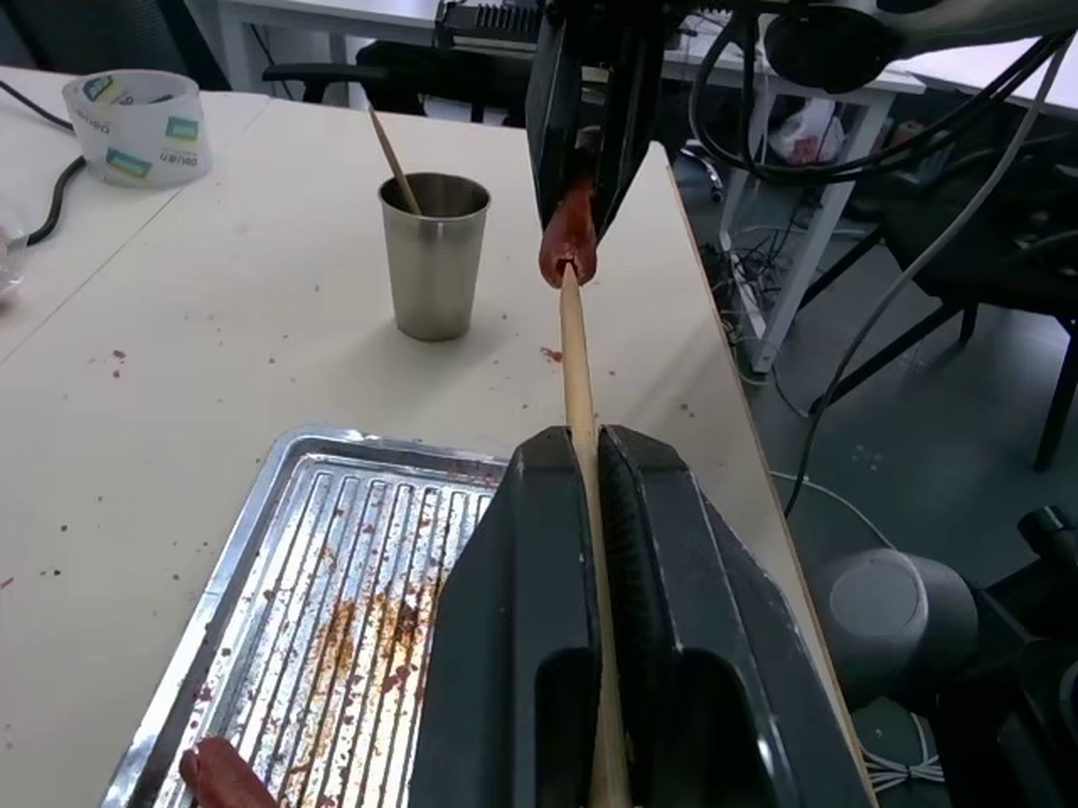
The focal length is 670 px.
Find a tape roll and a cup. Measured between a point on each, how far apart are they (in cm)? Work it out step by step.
Tape roll: pixel (140, 125), depth ≈ 51.6 cm
Cup: pixel (432, 248), depth ≈ 37.0 cm
Difference across the image ≈ 28.4 cm
Depth difference = 51.6 - 37.0 = 14.6 cm
Distance = sqrt(difference across the image^2 + depth difference^2) = sqrt(28.4^2 + 14.6^2) = 31.9 cm
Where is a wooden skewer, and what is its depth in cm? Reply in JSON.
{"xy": [608, 765], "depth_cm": 6.6}
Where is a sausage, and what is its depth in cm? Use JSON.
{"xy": [214, 773], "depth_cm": 20.1}
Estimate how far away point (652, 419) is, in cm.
37.7
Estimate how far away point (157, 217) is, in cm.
49.0
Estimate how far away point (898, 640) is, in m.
0.396
